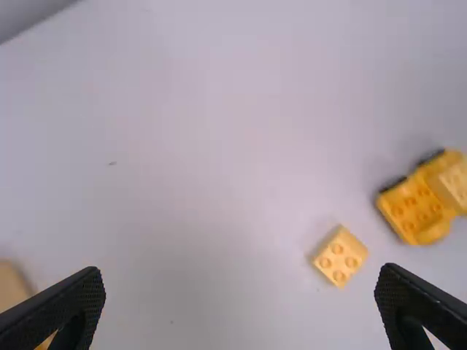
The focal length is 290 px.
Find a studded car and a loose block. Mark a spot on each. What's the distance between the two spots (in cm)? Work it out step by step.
Studded car: pixel (417, 207), depth ≈ 25.5 cm
Loose block: pixel (338, 257), depth ≈ 24.8 cm
Offset in the image plane ≈ 8.5 cm
Depth offset = 25.5 - 24.8 = 0.7 cm
Total distance = √(offset in the image plane² + depth offset²) = √(8.5² + 0.7²) = 8.5 cm
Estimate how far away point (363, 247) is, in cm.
25.3
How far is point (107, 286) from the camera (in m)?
0.258
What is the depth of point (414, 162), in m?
0.288
